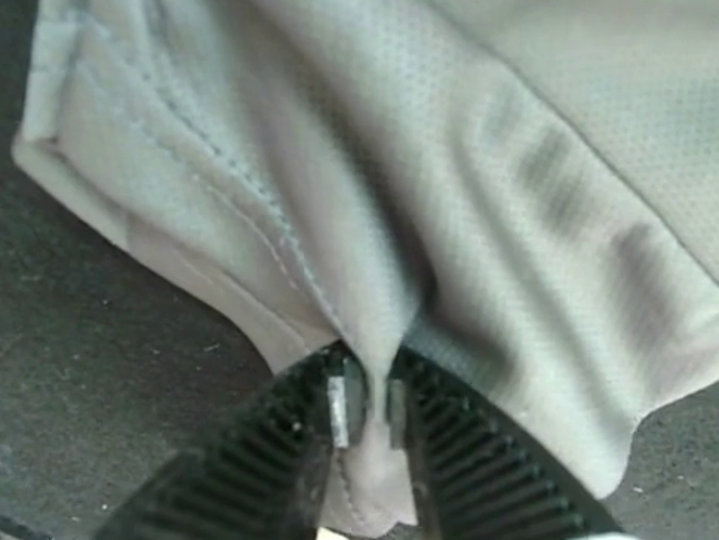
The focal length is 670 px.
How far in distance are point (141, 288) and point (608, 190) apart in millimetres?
99

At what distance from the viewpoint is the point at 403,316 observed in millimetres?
132

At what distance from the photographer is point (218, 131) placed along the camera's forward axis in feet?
0.401

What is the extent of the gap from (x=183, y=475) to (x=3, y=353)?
0.092m

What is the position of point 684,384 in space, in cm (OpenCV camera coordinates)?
(6.8, 2.4, 13.5)

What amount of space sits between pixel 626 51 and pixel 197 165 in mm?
77

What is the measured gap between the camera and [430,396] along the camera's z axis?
0.371 ft

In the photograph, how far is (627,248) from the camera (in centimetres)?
12.0

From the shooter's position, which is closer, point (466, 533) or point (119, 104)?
point (466, 533)

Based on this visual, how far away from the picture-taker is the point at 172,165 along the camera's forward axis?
12.4 cm

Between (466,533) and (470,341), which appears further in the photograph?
(470,341)

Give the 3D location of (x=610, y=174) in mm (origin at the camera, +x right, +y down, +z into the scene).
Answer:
(44, -17, 114)

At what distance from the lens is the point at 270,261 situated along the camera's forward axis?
0.434 ft

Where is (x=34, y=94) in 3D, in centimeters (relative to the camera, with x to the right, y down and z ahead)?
(-5.6, -3.0, 12.1)

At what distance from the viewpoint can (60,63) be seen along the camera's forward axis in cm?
11.8

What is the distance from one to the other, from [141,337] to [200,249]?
0.037 meters

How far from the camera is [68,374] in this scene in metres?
0.165

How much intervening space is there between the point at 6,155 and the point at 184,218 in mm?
38

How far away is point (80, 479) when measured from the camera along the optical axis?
0.608 ft

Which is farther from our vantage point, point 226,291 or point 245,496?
point 226,291

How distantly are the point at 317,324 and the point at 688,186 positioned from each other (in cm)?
7.5
